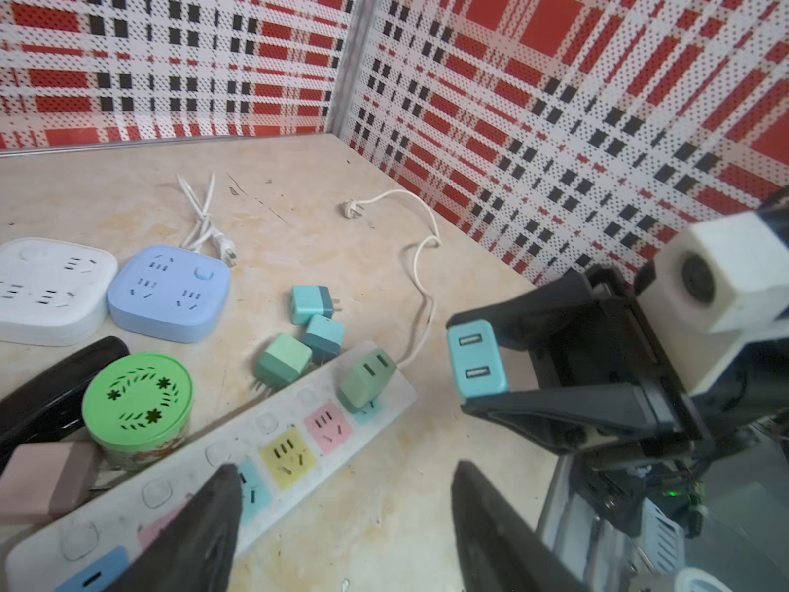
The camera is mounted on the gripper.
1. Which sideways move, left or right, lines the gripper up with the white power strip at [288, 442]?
Left.
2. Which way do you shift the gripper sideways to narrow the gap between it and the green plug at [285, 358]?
Left.
